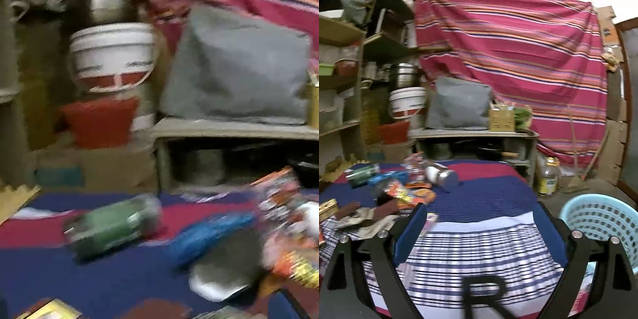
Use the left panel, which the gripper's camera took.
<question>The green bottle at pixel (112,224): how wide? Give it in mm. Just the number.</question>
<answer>58</answer>
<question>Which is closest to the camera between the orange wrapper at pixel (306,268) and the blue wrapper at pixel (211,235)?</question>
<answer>orange wrapper</answer>
